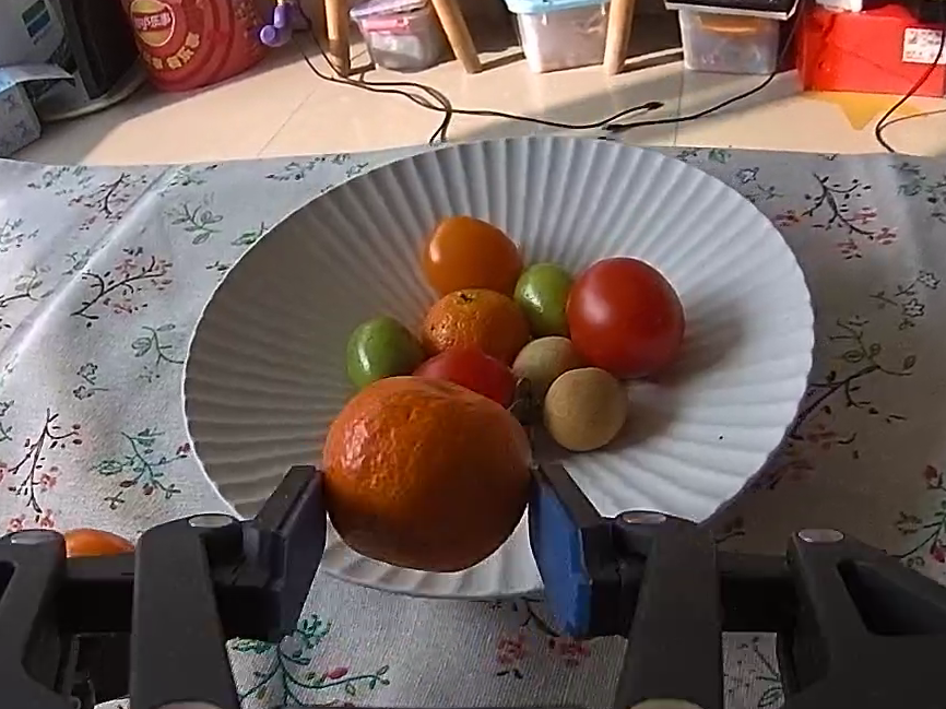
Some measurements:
Sliding a ruler held flat across the picture from its bottom edge upward, which of the mandarin at pixel (422, 462) or the red tomato at pixel (623, 309) does the ruler reach first?
(A) the red tomato
(B) the mandarin
(B)
Would pushing the mandarin at pixel (422, 462) away from the red tomato at pixel (623, 309) send it rightward in this image?
(A) yes
(B) no
(B)
I want a half-size crop that includes the part of the white ribbed bowl at pixel (264, 379). Which half do I discard, left or right?
(A) right
(B) left
(A)
After exchanging the two side halves of this picture, would the right half contain the part of the white ribbed bowl at pixel (264, 379)?
(A) no
(B) yes
(B)
If you packed items into a bag while scanning the picture left to right, would the mandarin at pixel (422, 462) go in after the red tomato at pixel (623, 309)?
(A) no
(B) yes
(A)
Which would a tape measure from the camera show a bigger reading for, the mandarin at pixel (422, 462) or the red tomato at pixel (623, 309)?
(A) the red tomato
(B) the mandarin
(A)
